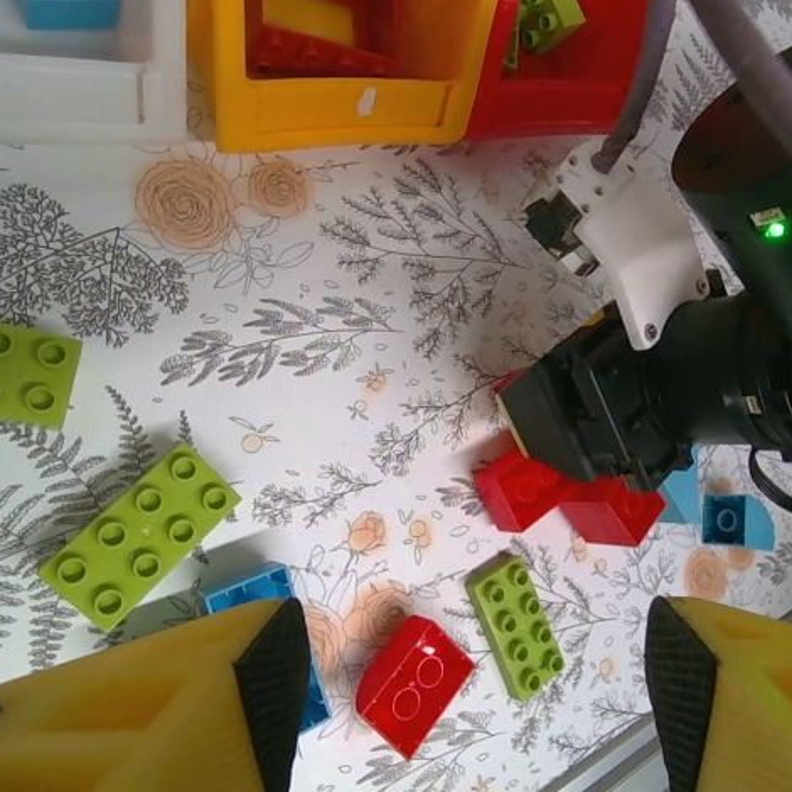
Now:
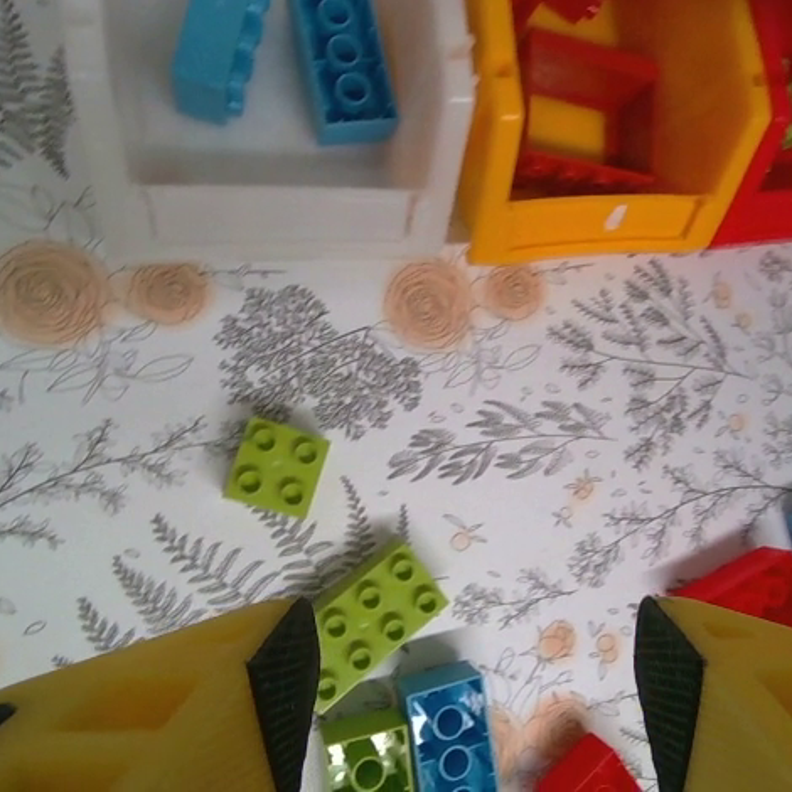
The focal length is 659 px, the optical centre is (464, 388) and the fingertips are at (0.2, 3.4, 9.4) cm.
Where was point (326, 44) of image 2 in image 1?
out of view
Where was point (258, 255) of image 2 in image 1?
out of view
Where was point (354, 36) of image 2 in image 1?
out of view
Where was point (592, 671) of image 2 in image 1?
[408, 557]
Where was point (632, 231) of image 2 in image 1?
[387, 118]
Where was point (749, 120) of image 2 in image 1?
[479, 1]
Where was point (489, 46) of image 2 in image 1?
out of view
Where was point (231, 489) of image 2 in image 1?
out of view
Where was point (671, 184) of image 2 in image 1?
[420, 73]
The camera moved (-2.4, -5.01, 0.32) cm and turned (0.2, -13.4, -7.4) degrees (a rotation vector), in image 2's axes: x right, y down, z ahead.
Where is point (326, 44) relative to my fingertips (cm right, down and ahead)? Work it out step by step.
In image 1: out of view, so can't triangulate
Depth by eye ≈ 26.1 cm
Right of the camera ≈ -5.5 cm
Down from the camera ≈ -13.8 cm
From the fingertips = (right, down, depth) - fingertips = (-5.5, -13.8, 26.1) - (0.2, 3.4, 9.4) = (-5.7, -17.2, 16.7) cm
Is that point where the fingertips would close? no
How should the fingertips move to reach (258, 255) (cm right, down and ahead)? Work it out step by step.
In image 1: out of view, so can't triangulate
Depth by eye ≈ 24.0 cm
Right of the camera = (x - centre x) · depth / focal length = (258 - 464) · 24.0 / 659 = -7.5 cm
Down from the camera = (y - centre y) · depth / focal length = (255 - 388) · 24.0 / 659 = -4.8 cm
From the fingertips = (right, down, depth) - fingertips = (-7.5, -4.8, 24.0) - (0.2, 3.4, 9.4) = (-7.7, -8.2, 14.6) cm
Is that point where the fingertips would close? no
